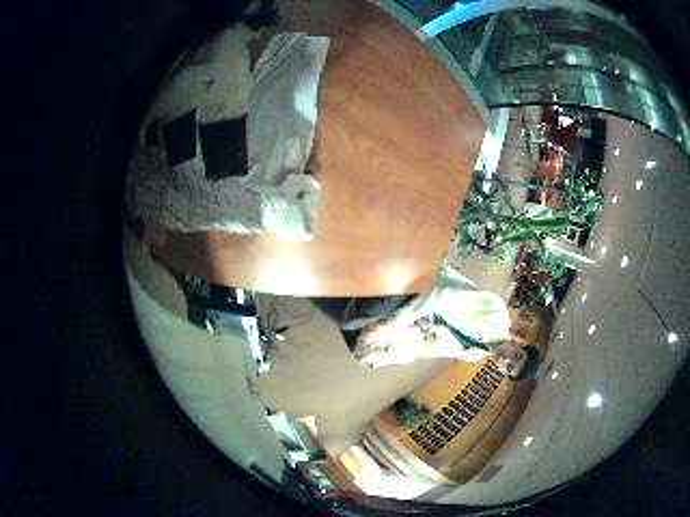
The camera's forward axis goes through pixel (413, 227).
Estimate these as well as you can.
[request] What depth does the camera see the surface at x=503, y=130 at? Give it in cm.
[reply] 106.7 centimeters.
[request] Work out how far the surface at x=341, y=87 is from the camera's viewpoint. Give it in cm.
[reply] 19.8 centimeters.
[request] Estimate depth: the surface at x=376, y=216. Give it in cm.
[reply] 31.6 centimeters.
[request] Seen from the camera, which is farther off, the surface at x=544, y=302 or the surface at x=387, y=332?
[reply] The surface at x=544, y=302.
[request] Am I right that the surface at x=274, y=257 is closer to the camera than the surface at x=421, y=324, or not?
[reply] Yes.
